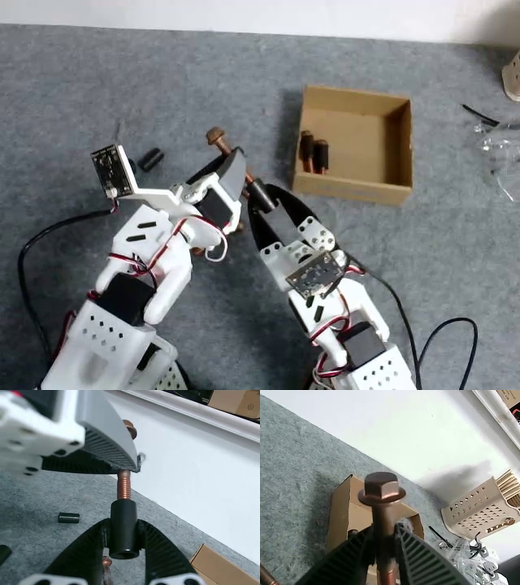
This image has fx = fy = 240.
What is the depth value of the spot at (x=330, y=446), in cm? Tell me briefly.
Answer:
Close to 39.8 centimetres.
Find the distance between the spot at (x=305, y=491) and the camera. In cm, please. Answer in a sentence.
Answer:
It's about 31.3 centimetres away.
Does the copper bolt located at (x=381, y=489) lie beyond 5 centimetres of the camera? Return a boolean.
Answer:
True
